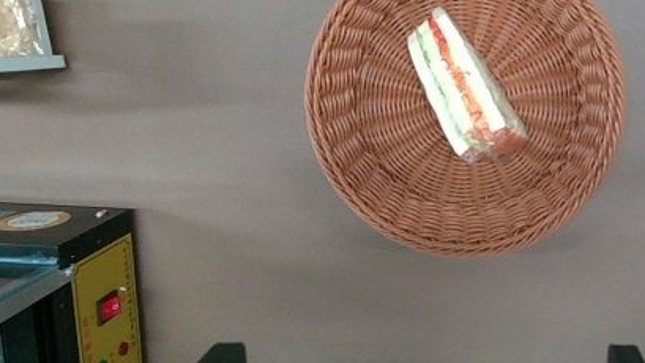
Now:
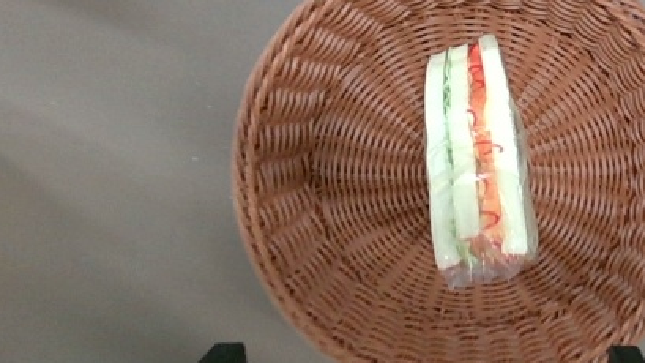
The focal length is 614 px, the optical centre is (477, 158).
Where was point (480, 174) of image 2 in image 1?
[462, 92]
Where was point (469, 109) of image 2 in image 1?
[442, 58]
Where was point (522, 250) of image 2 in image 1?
[502, 125]
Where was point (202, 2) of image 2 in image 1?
[253, 66]
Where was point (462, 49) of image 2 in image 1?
[425, 23]
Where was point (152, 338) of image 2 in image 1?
[313, 293]
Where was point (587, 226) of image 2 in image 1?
[555, 102]
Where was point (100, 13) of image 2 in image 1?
[195, 100]
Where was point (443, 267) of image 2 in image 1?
[461, 153]
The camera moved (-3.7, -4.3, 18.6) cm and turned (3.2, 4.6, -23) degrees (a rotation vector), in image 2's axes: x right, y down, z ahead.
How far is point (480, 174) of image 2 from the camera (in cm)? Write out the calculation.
Match in image 1: (462, 92)
Lens distortion: small
Corrected for the turn = (462, 92) rotated by (-3.2, -4.6, 23) degrees = (434, 115)
Disparity in y = 115 - 174 = -59 px
Pixels from centre = 115 - 158 = -43 px
Depth = (focal length × move down - pixels from centre × move ahead) / disparity = (614 × (-4.3) - (-43) × 18.6) / (-59) = (-2640.2 - (-799.8)) / (-59) = -1840.4 / (-59) = 31.2 cm
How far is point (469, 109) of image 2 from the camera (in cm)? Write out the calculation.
Match in image 1: (442, 58)
Lens distortion: small
Corrected for the turn = (442, 58) rotated by (-3.2, -4.6, 23) degrees = (429, 76)
Disparity in x = 429 - 469 = -40 px
Pixels from centre = 429 - 477 = -48 px
Depth = (focal length × move right - pixels from centre × move ahead) / disparity = (614 × (-3.7) - (-48) × 18.6) / (-40) = (-2271.8 - (-892.8)) / (-40) = -1379 / (-40) = 34.5 cm
